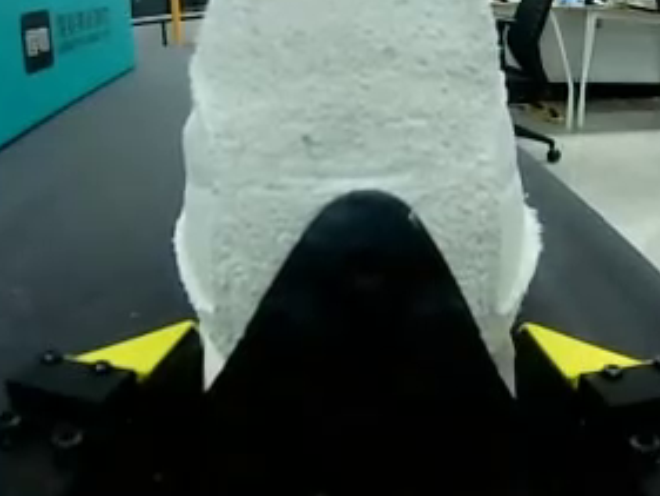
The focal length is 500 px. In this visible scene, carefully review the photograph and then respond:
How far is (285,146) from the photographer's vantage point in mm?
88

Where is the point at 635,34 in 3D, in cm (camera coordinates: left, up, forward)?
(-218.0, 143.2, 278.5)

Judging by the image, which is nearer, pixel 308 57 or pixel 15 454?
pixel 15 454

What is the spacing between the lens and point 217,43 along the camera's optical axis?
0.09 metres

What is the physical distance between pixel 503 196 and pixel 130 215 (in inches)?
7.89

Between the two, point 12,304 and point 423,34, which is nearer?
point 423,34

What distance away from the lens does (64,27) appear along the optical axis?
1.419 ft

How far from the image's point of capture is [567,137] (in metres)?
2.50

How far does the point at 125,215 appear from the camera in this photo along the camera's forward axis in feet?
0.79

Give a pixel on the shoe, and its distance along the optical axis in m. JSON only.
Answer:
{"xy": [353, 102], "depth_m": 0.086}

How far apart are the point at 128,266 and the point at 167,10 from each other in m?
2.76

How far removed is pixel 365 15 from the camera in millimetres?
82

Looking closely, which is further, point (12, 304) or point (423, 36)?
point (12, 304)

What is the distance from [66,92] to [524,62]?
82.62 inches

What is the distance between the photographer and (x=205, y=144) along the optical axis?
9.0 cm

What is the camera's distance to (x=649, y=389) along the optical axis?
0.216ft

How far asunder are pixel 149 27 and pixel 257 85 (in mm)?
3155

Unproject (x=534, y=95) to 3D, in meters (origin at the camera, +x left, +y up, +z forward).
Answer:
(-0.966, 0.696, 2.113)
